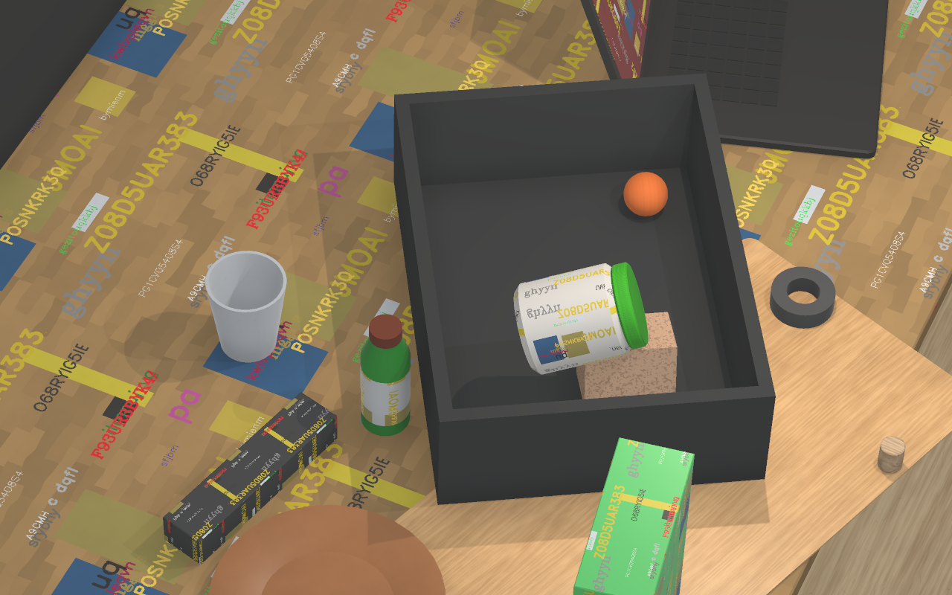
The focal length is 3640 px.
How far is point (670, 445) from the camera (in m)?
3.26
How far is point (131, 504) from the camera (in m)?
3.29
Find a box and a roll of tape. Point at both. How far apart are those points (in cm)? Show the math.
Box: at (250, 478), depth ≈ 326.5 cm
Roll of tape: at (798, 310), depth ≈ 342.5 cm
Gap across the image ≈ 52.8 cm
Depth gap = 342.5 − 326.5 = 16.0 cm
Total distance = √(gap across the image² + depth gap²) = √(52.8² + 16.0²) = 55.2 cm
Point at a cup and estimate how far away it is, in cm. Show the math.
Location: (246, 303)
Opposite edges: (245, 251), (245, 361)
Span in the image = 361 − 251 = 110 px
True span ≈ 10.4 cm
Depth = focal length × true span ÷ span in the image = 3640 × 10.4 ÷ 110 = 344.1 cm
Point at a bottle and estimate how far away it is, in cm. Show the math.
Location: (385, 378)
Opposite edges: (361, 375), (410, 375)
Span in the image = 410 − 361 = 49 px
True span ≈ 4.4 cm
Depth = focal length × true span ÷ span in the image = 3640 × 4.4 ÷ 49 = 326.9 cm
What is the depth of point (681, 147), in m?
3.54
